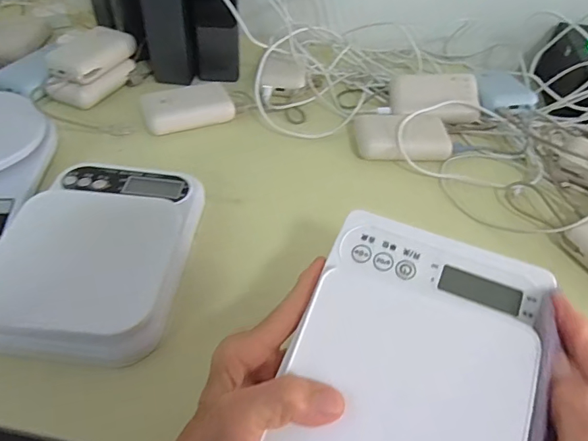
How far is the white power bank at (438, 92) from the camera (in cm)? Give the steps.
Edges: (389, 98), (478, 98)
Real size ~ 10.7 cm
Apparent size = 478 - 389 = 89 px
Focal length ~ 440 px
Depth = focal length * real size / apparent size = 440 * 10.7 / 89 = 52.9 cm
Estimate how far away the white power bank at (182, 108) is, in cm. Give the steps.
Edges: (143, 117), (232, 99)
Real size ~ 10.6 cm
Apparent size = sqrt((232 - 143)**2 + (117 - 99)**2) = 91 px
Depth = focal length * real size / apparent size = 440 * 10.6 / 91 = 51.3 cm
